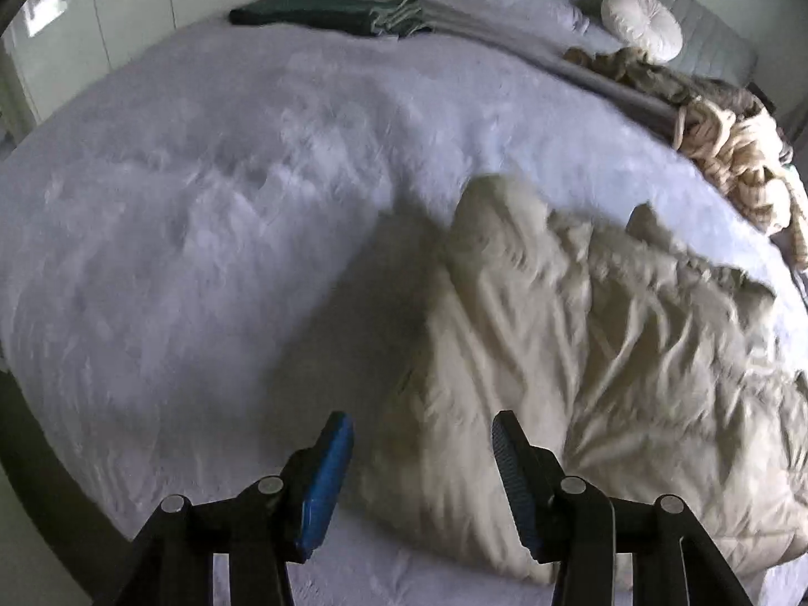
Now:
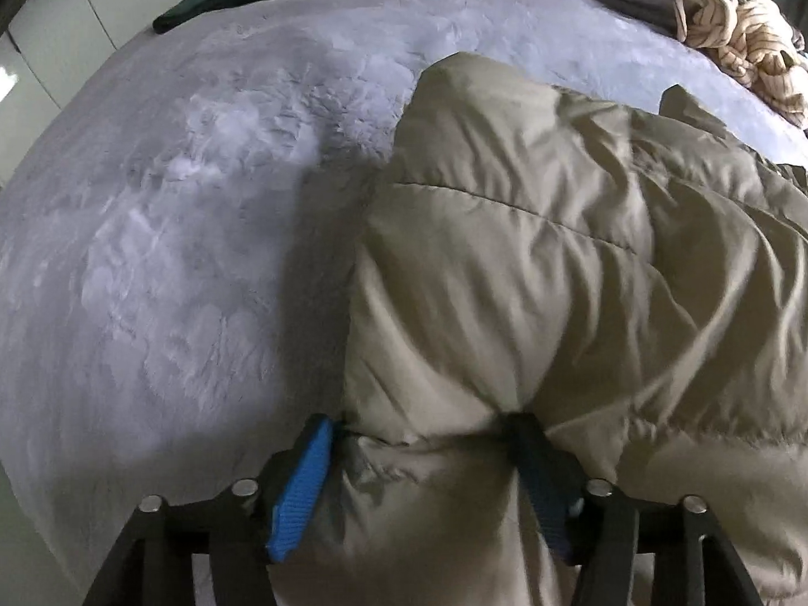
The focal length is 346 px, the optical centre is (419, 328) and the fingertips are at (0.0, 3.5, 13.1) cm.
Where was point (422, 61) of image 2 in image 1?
[471, 146]
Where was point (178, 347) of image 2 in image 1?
[281, 311]
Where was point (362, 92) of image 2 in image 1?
[429, 163]
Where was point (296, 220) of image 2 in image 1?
[375, 246]
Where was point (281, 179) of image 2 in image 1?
[365, 214]
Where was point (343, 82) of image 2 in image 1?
[416, 150]
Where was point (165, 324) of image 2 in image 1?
[270, 291]
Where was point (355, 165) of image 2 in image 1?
[420, 219]
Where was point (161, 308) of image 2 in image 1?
[267, 278]
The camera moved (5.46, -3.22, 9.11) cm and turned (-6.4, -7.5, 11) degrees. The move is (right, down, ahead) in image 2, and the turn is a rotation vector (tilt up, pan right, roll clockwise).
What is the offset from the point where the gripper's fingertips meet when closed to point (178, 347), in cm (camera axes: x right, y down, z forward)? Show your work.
Same point in image 1: (281, 311)
Lens distortion: too large to triangulate
Depth ≈ 14.6 cm
Right of the camera ≈ -12.4 cm
Down from the camera ≈ 1.0 cm
From the fingertips = (right, down, depth) − fingertips = (-12.4, 1.0, 14.6) − (0.0, 3.5, 13.1) = (-12.4, -2.5, 1.5) cm
Would closing now pinch that exact spot? no
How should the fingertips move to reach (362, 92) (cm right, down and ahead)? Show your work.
Same point in image 1: (429, 163)
Lens distortion: too large to triangulate
Depth ≈ 20.5 cm
Right of the camera ≈ -4.1 cm
Down from the camera ≈ -17.1 cm
From the fingertips = (right, down, depth) − fingertips = (-4.1, -17.1, 20.5) − (0.0, 3.5, 13.1) = (-4.1, -20.6, 7.4) cm
Would closing now pinch that exact spot? no
